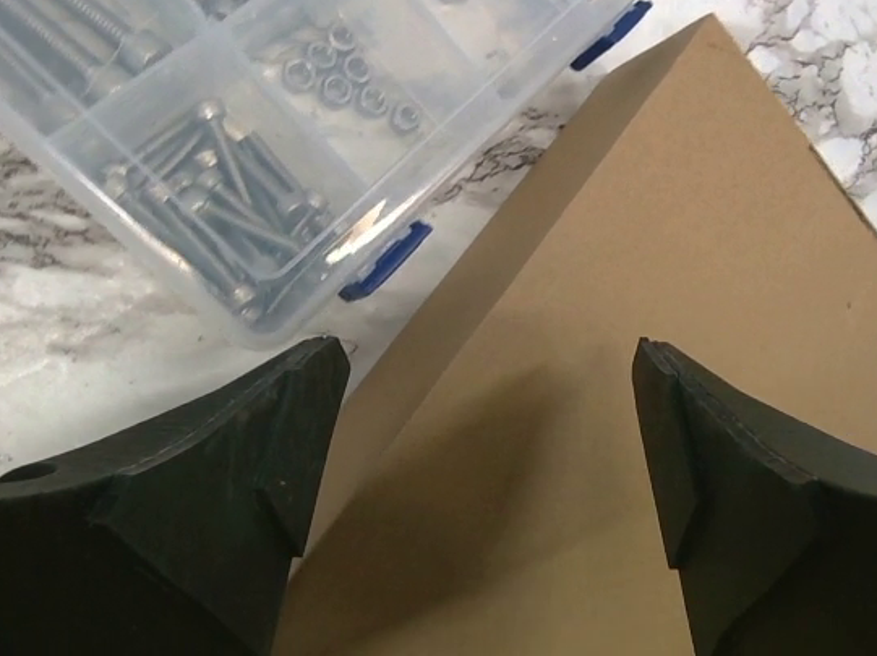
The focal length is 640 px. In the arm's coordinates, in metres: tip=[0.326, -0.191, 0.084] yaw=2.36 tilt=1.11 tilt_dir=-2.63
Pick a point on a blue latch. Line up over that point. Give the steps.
Blue latch: at (641, 8)
Going straight down, the gripper lands at: (480, 355)
Offset right in the image ≈ 0.071 m
Offset up in the image ≈ 0.123 m
Image right, in the arm's axes = (cos(yaw), sin(yaw)) = (cos(2.36), sin(2.36)) = (-0.710, 0.704)
Image up, in the arm's axes = (-sin(yaw), cos(yaw)) = (-0.704, -0.710)
Move = offset right × image right + offset up × image up = 0.071 × (-0.710, 0.704) + 0.123 × (-0.704, -0.710) = (-0.137, -0.037) m
Target = tip + move = (0.326, -0.191) + (-0.137, -0.037) = (0.189, -0.228) m
Length of the move = √((-0.137)² + (-0.037)²) = 0.142 m
Lined up already (within 0.02 m)? 0.142 ≥ 0.02, so no
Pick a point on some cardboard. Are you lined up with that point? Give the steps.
Cardboard: at (683, 219)
Going straight down, the gripper lands at: (480, 355)
Offset right in the image ≈ 0.067 m
Offset up in the image ≈ 0.041 m
Image right, in the arm's axes = (cos(yaw), sin(yaw)) = (cos(2.36), sin(2.36)) = (-0.710, 0.704)
Image up, in the arm's axes = (-sin(yaw), cos(yaw)) = (-0.704, -0.710)
Move = offset right × image right + offset up × image up = 0.067 × (-0.710, 0.704) + 0.041 × (-0.704, -0.710) = (-0.076, 0.018) m
Target = tip + move = (0.326, -0.191) + (-0.076, 0.018) = (0.250, -0.173) m
Length of the move = √((-0.076)² + 0.018²) = 0.078 m
Lined up (within 0.02 m)? 0.078 ≥ 0.02, so no
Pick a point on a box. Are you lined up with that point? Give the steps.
Box: at (252, 65)
Going straight down, the gripper lands at: (480, 355)
Offset right in the image ≈ -0.050 m
Offset up in the image ≈ 0.090 m
Image right, in the arm's axes = (cos(yaw), sin(yaw)) = (cos(2.36), sin(2.36)) = (-0.710, 0.704)
Image up, in the arm's axes = (-sin(yaw), cos(yaw)) = (-0.704, -0.710)
Move = offset right × image right + offset up × image up = -0.050 × (-0.710, 0.704) + 0.090 × (-0.704, -0.710) = (-0.028, -0.099) m
Target = tip + move = (0.326, -0.191) + (-0.028, -0.099) = (0.298, -0.290) m
Length of the move = √((-0.028)² + (-0.099)²) = 0.103 m
Lined up (within 0.02 m)? 0.103 ≥ 0.02, so no
